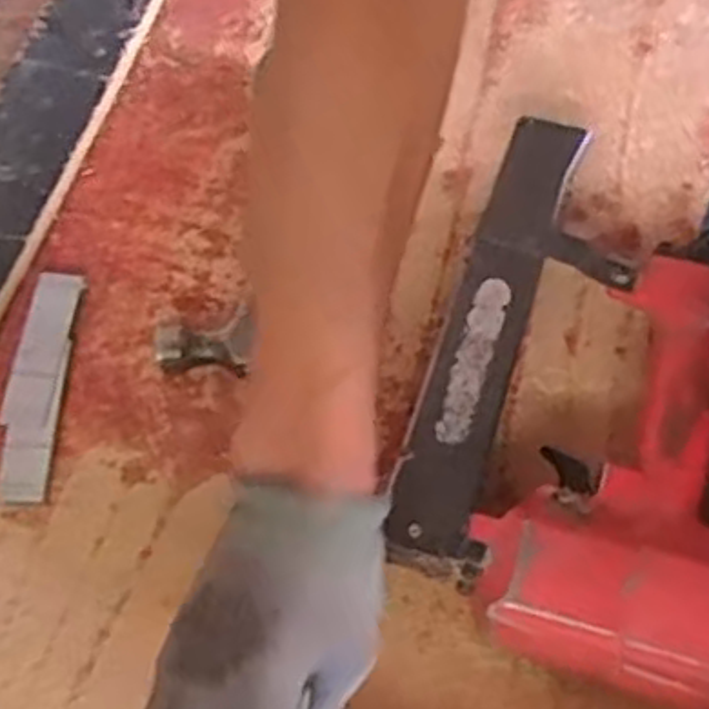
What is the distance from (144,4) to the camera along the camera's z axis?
74.6 centimetres

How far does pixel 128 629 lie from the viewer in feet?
1.75

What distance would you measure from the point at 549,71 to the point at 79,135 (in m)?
0.33

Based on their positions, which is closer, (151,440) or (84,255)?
(151,440)

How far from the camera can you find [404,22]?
0.41 m

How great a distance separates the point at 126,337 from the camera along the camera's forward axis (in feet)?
2.03

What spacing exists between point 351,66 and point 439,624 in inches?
11.70

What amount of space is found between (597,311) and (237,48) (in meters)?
0.32

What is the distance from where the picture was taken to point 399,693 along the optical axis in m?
0.53

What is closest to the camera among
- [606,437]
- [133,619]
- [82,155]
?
[133,619]

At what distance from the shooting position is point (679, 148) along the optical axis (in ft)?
2.29

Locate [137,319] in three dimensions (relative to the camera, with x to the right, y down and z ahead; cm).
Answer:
(-13.4, -2.2, 62.7)

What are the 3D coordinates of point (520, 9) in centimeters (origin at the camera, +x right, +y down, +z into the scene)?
(11.8, -24.5, 72.7)

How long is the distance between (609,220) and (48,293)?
1.188 ft

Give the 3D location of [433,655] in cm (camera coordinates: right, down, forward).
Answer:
(4.2, 16.0, 53.7)

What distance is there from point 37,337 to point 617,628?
36.7 centimetres

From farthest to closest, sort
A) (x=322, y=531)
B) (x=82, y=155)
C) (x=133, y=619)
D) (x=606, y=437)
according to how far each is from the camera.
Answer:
(x=82, y=155)
(x=606, y=437)
(x=133, y=619)
(x=322, y=531)

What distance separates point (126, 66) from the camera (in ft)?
2.35

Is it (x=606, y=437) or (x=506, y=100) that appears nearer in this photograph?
(x=606, y=437)

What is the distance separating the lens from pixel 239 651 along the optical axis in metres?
0.38

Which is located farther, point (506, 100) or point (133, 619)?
point (506, 100)

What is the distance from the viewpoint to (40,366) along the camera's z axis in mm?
597

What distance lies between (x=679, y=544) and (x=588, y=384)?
140 mm
